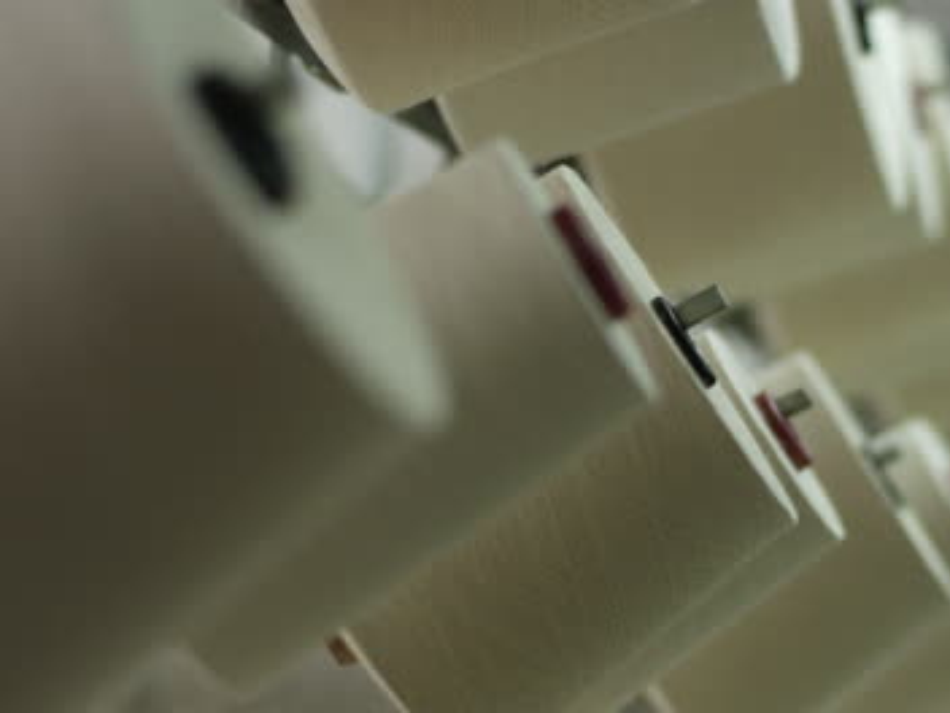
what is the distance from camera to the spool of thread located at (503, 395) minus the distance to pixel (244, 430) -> 12.6 cm
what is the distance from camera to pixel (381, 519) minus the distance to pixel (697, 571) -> -18.9 cm
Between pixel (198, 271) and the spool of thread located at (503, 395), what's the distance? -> 17.7 cm
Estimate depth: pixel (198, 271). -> 73.2 cm
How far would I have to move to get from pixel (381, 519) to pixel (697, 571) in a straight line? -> 22.3 cm
